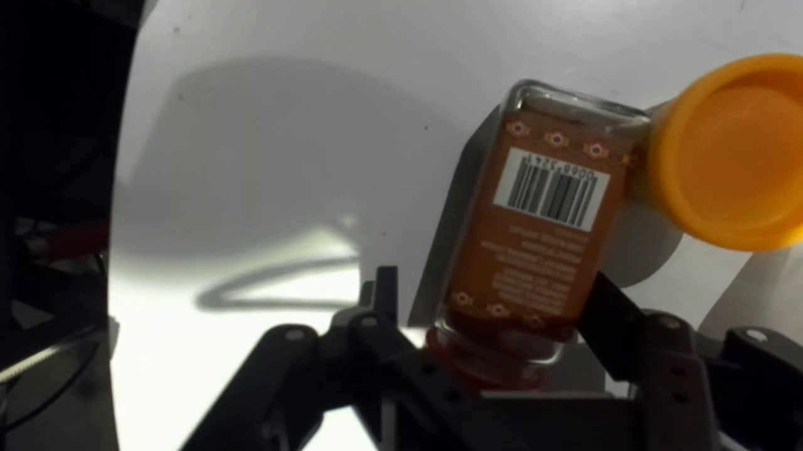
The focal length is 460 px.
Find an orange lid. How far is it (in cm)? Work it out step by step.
Location: (726, 141)
Opposite edges: (725, 66), (725, 247)
Size in pixels = 247 − 66 = 181 px
Real size ≈ 4.8 cm
Distance = focal length × real size / size in pixels = 460 × 4.8 / 181 = 12.2 cm
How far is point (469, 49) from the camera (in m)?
0.171
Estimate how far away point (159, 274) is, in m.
0.189
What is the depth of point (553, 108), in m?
0.133
